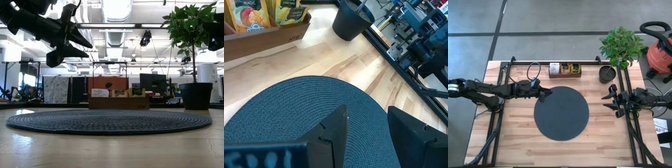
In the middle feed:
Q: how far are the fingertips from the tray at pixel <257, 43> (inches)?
9.8 inches

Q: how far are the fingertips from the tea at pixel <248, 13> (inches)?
10.2 inches

